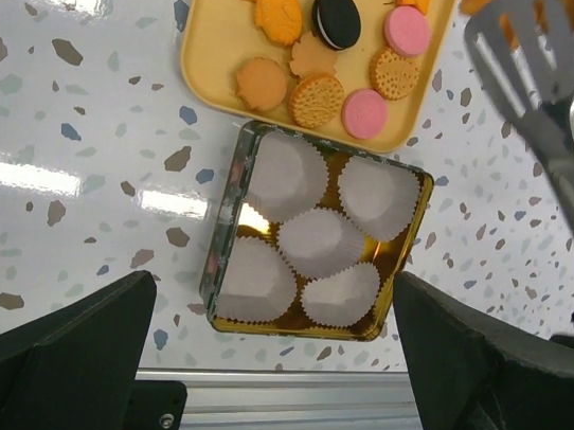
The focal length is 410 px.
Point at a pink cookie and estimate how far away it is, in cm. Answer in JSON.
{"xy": [407, 29], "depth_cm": 35.6}
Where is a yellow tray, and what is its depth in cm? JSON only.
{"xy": [222, 37], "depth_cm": 31.7}
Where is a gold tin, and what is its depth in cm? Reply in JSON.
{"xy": [237, 219], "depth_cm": 31.4}
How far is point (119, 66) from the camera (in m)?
0.300
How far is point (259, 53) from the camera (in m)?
0.329
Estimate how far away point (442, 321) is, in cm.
10.0
